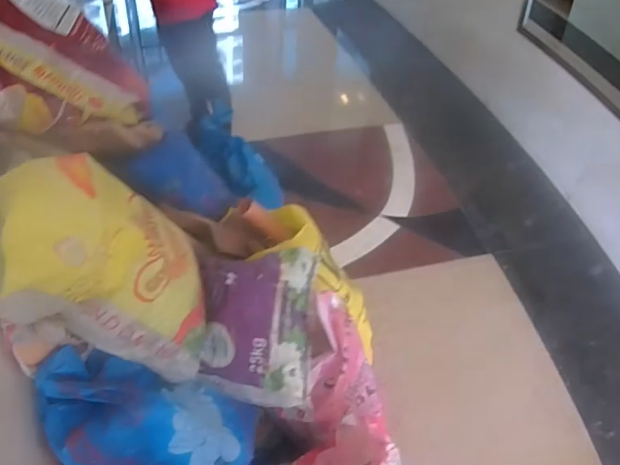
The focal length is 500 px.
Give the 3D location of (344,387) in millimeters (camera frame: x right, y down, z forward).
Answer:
(83, 360, 1120)

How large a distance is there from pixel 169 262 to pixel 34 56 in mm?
446

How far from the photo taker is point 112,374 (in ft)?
2.884

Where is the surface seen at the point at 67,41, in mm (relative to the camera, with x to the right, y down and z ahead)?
(-426, -364, 779)

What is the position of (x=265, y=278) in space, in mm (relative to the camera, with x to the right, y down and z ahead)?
(-92, 95, 1026)

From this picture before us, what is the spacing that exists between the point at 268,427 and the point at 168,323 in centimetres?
53.0

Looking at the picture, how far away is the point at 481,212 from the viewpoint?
81.14 inches

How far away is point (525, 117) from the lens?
2277 mm

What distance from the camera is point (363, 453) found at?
3.323ft

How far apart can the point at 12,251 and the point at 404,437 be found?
124.8cm

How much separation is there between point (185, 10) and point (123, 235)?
136.7 centimetres

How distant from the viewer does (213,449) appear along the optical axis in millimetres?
935

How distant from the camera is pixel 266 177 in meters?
1.768

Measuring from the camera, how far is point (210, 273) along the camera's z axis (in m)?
1.064

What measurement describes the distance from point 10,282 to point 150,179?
17.57 inches

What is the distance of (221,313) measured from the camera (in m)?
1.009

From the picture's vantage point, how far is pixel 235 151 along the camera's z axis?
65.12 inches
